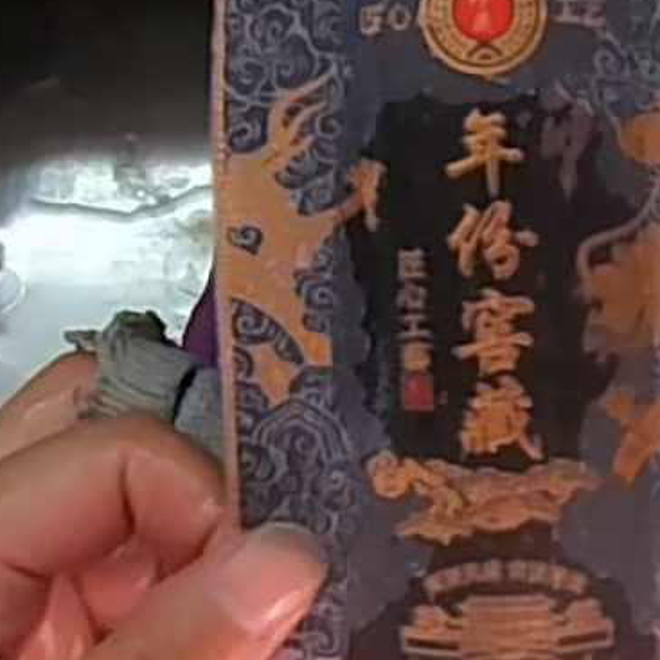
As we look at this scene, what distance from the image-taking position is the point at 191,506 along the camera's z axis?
20.4 centimetres

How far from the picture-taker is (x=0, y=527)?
0.652 feet

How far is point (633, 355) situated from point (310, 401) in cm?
5.4

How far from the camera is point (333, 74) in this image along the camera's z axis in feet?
0.60

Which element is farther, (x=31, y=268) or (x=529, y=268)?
(x=31, y=268)

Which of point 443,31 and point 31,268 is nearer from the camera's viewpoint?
point 443,31

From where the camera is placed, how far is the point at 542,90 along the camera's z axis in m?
0.17

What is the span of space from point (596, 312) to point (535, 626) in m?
0.05

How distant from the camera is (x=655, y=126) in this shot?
0.18m

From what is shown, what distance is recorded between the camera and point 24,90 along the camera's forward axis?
1.120 feet

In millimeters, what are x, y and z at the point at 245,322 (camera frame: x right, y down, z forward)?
(-14, -2, 197)

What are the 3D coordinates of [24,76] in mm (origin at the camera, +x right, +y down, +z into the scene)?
(-88, -74, 340)

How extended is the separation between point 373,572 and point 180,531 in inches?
1.36

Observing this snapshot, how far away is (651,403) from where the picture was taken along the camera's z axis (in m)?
0.18

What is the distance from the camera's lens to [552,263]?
177 millimetres

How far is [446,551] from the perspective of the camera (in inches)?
7.27

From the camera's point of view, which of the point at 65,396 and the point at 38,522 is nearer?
the point at 38,522

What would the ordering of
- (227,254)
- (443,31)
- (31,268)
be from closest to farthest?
(443,31), (227,254), (31,268)

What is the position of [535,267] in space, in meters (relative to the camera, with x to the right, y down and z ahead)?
(0.032, -0.010, 0.177)

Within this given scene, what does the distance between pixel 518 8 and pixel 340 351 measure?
0.204 ft

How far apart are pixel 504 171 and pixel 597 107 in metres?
0.02

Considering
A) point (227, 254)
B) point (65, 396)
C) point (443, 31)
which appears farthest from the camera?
point (65, 396)
